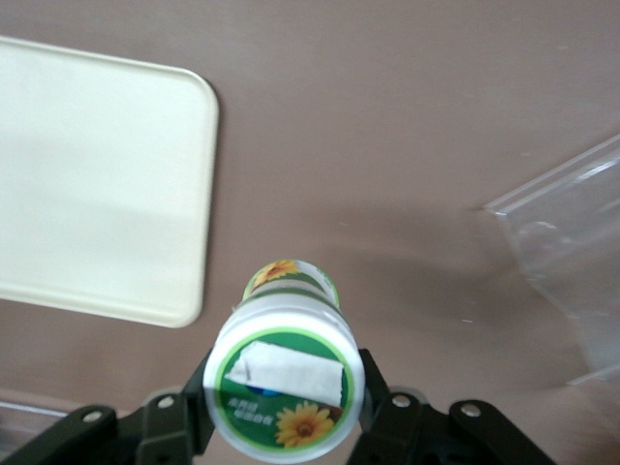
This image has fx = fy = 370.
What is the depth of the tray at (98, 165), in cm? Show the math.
True span ≈ 27.4 cm
Opposite edges: (89, 313), (110, 56)
Span in pixels = √((110 - 89)² + (313 - 56)²) = 258 px
Depth = focal length × true span / span in pixels = 370 × 27.4 / 258 = 39.3 cm
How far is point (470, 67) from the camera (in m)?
0.337
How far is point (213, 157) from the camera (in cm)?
36.7
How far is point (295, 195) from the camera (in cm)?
37.7
